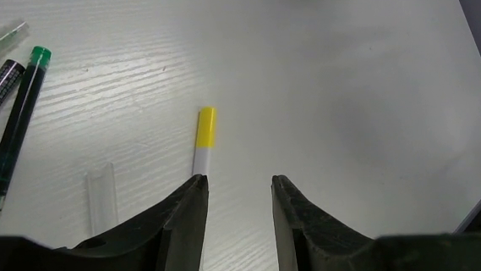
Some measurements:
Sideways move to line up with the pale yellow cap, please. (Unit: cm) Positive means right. -2.6
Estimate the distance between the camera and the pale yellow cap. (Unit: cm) 23.8
